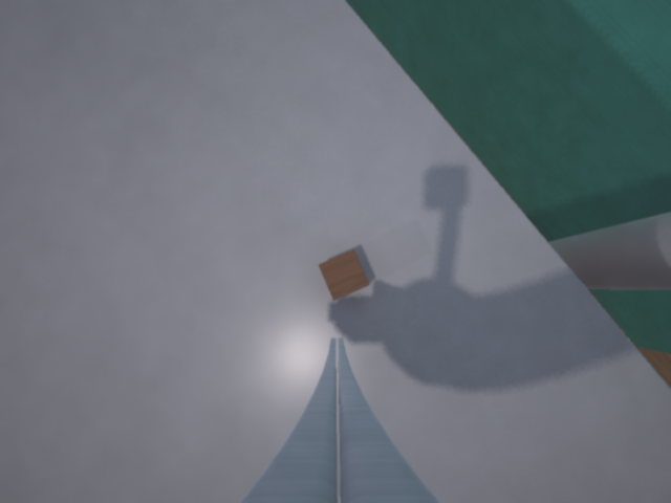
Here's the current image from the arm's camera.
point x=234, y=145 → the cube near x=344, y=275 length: 7.1 inches
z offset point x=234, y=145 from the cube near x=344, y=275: 2.2 inches
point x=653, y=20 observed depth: 17.1 inches
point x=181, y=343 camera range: 13.2 inches
